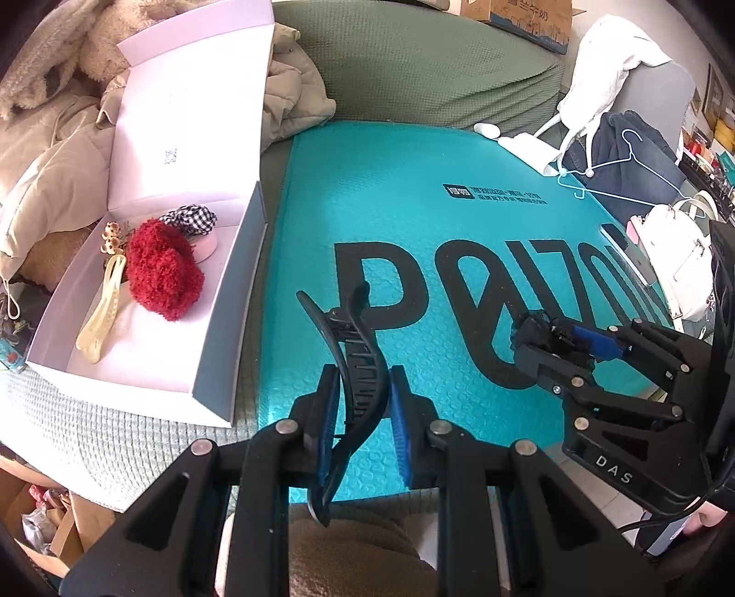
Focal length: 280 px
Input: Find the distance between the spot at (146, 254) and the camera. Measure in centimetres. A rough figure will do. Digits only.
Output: 19
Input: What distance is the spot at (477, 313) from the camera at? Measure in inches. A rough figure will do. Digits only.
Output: 9
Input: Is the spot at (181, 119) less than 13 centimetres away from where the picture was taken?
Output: No
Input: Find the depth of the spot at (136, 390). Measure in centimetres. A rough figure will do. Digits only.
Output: 12
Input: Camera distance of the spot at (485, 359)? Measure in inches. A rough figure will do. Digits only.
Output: 8
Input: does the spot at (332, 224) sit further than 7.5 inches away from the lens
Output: Yes
